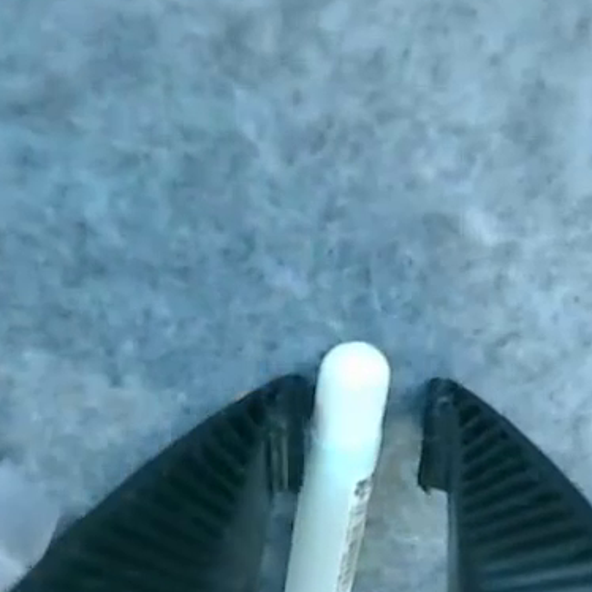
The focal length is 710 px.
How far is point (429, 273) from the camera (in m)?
0.11
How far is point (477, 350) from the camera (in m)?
0.12
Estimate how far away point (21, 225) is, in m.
0.11
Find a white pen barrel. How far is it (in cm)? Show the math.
Location: (339, 486)
Edges: (300, 489), (367, 500)
Span in pixels = √((367 - 300)² + (500 - 489)²) = 68 px
True span ≈ 1.1 cm
Depth = focal length · true span / span in pixels = 710 · 1.1 / 68 = 11.5 cm
